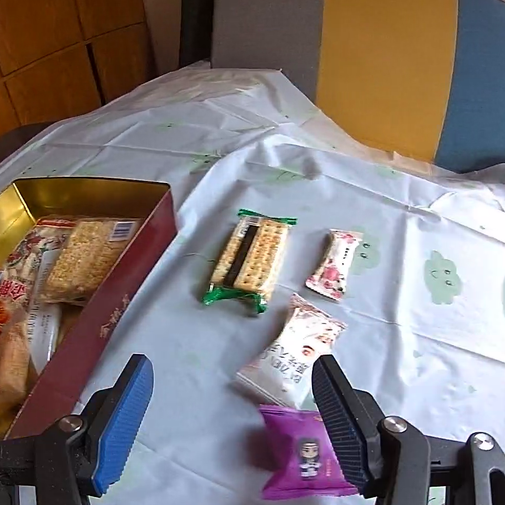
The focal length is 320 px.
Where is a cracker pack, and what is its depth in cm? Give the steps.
Location: (252, 259)
Edge pixels: (221, 251), (279, 271)
Size in pixels = √((279 - 221)² + (271 - 251)²) = 61 px
True size ≈ 5.2 cm
Distance = focal length × true size / size in pixels = 320 × 5.2 / 61 = 27.3 cm
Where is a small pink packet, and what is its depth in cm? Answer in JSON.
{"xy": [336, 264], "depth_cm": 27.0}
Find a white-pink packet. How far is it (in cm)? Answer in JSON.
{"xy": [289, 353], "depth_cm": 21.7}
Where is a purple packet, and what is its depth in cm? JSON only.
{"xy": [302, 453], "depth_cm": 15.9}
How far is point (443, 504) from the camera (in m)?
0.142
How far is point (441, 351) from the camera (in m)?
0.222
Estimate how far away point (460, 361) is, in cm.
21.3
